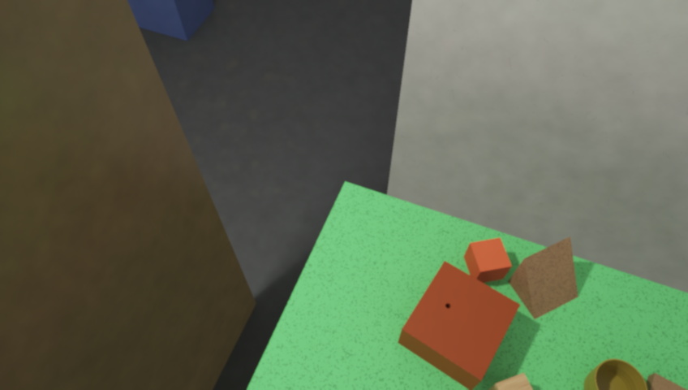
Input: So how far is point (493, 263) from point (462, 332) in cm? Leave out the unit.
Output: 10.9
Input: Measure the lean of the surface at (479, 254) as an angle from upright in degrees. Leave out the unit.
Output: 89
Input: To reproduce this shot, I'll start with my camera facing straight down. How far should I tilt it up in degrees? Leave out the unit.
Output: 32
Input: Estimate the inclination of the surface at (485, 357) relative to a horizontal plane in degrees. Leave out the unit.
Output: 0
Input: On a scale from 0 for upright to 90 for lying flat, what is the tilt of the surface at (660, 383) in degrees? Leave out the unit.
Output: 90
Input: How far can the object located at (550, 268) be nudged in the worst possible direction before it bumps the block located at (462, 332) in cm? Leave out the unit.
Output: 3.1
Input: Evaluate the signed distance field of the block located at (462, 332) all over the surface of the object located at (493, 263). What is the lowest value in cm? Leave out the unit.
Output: 1.8
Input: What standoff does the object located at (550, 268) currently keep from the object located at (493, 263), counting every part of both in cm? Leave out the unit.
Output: 0.7
